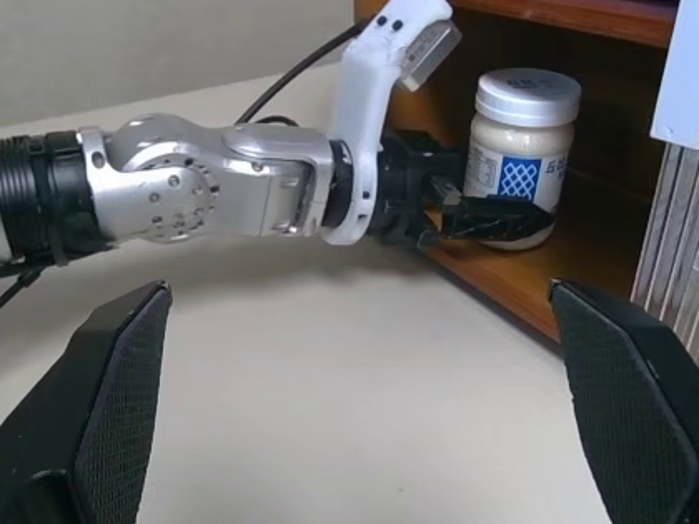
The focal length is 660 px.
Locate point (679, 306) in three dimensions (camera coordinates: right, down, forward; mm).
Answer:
(136, 19, 278)

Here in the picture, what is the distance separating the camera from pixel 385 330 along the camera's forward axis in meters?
0.370

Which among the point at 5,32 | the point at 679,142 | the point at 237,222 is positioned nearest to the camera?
the point at 679,142

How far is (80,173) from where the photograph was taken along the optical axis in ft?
0.903

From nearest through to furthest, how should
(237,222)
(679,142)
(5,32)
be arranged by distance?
(679,142) → (237,222) → (5,32)

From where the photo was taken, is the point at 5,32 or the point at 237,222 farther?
the point at 5,32

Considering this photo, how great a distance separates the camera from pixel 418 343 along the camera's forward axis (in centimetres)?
36.1

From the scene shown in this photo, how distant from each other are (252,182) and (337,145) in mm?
51

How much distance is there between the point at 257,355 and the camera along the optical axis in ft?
1.152

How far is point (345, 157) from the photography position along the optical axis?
1.088 feet

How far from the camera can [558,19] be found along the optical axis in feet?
0.936

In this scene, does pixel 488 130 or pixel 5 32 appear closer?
pixel 488 130

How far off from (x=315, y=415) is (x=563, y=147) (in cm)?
19.2

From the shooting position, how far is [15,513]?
0.062m

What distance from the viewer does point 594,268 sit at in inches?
14.73

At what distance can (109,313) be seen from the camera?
9.1 centimetres

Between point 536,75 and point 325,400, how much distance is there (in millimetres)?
211

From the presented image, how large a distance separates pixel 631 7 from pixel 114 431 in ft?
0.870

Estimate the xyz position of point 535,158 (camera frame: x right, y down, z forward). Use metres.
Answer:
(0.097, -0.054, 0.352)

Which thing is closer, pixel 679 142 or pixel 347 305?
pixel 679 142

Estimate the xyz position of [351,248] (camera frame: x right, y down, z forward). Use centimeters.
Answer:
(0.1, -0.9, 44.1)

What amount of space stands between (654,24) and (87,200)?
23.5 cm

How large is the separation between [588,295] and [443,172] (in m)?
0.265
